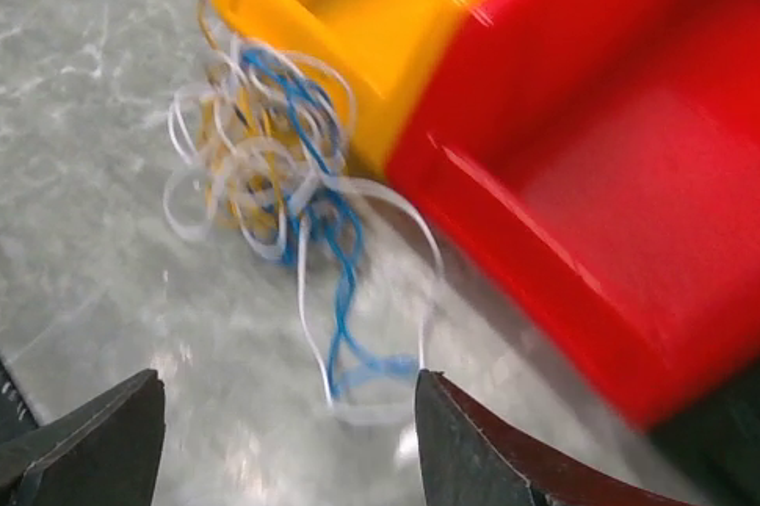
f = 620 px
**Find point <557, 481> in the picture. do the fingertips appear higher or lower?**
higher

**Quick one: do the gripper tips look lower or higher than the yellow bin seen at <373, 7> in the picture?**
lower

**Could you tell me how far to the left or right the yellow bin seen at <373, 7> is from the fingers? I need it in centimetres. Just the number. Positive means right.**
3.3

